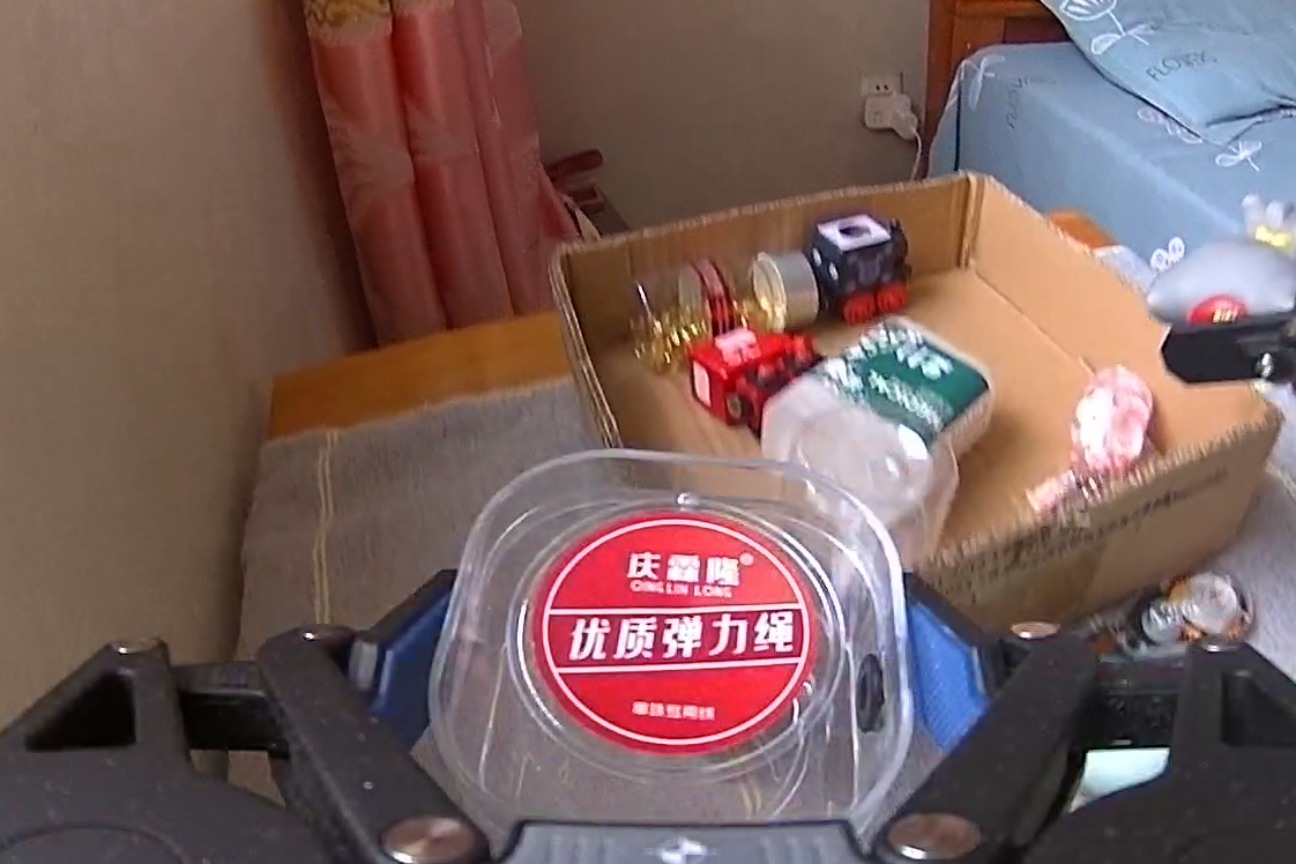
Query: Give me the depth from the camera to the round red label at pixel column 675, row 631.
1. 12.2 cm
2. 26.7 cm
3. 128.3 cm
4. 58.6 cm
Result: 1
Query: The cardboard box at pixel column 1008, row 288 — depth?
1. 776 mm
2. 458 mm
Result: 2
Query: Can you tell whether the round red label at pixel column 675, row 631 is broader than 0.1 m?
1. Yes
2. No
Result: 2
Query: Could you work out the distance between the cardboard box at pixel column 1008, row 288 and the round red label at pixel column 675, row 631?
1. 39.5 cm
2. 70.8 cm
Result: 1
